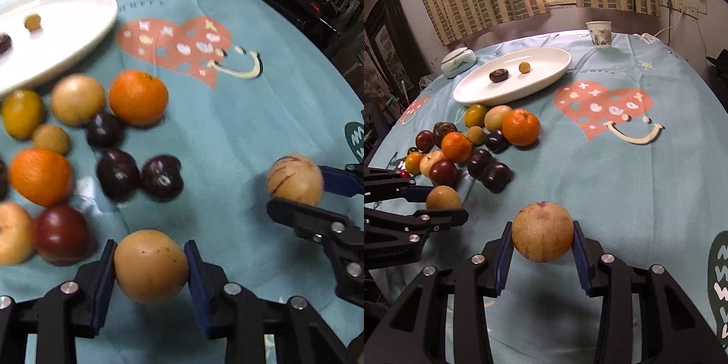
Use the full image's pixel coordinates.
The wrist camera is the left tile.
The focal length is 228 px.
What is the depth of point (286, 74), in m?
0.22
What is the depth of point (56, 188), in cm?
13.3
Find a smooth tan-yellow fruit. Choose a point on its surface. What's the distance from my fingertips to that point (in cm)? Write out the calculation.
Where the fingertips would meet: pixel (149, 246), depth ≈ 13.1 cm
Smooth tan-yellow fruit: pixel (150, 267), depth ≈ 9.2 cm
Forward = object depth - fingertip depth = 9.2 - 13.1 = -3.9 cm
Right of the fingertips ≈ 0.1 cm
Down from the fingertips ≈ -0.1 cm
Total distance = √(forward² + right² + down²) = √((-3.9)² + 0.1² + (-0.1)²) = 3.9 cm
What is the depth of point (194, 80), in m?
0.21
